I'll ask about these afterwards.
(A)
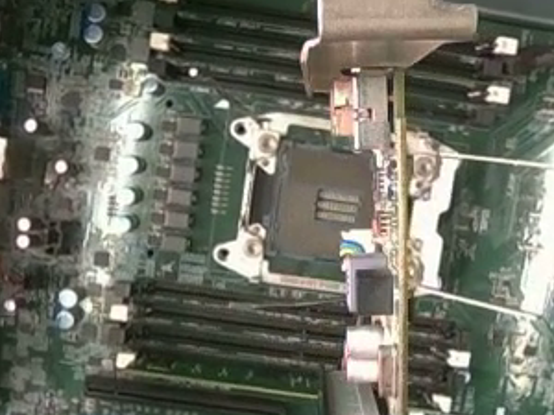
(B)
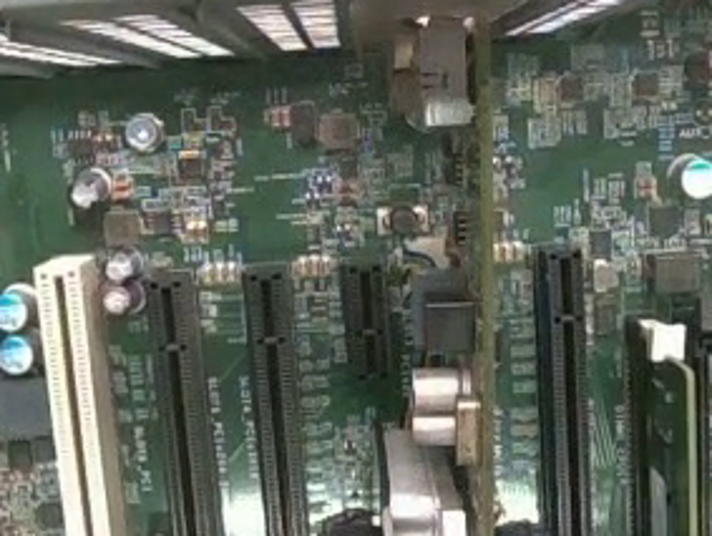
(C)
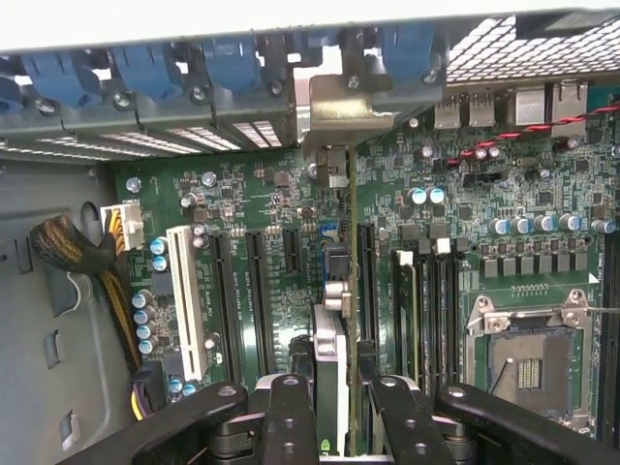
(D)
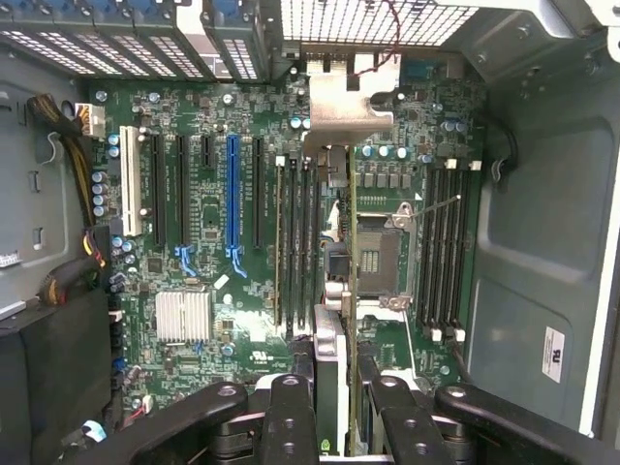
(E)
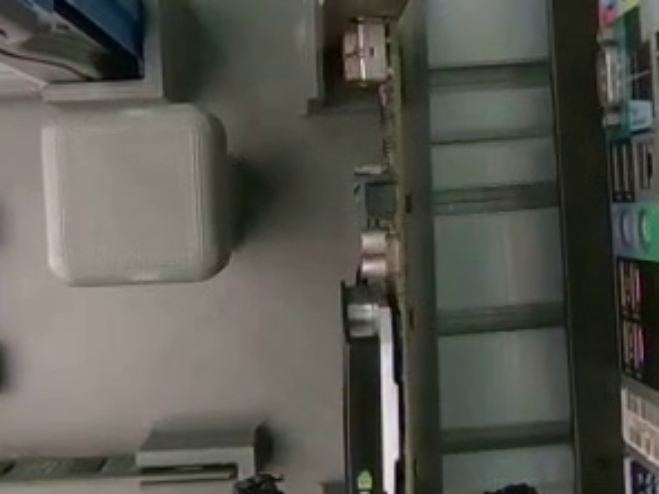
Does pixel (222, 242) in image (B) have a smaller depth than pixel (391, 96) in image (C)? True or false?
false
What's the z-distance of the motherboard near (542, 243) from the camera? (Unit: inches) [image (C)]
8.6
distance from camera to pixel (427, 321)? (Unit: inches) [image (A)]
12.6
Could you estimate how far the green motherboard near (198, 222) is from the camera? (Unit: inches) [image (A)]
12.9
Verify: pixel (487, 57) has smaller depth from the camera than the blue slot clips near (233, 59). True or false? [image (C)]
false
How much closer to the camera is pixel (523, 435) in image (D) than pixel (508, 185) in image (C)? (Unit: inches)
5.1
